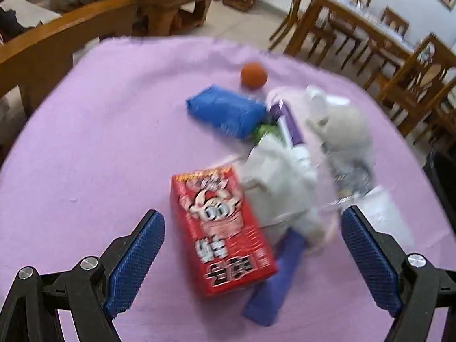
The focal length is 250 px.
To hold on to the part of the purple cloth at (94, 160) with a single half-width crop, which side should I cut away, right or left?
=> Right
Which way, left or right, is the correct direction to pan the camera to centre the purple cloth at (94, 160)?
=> Left
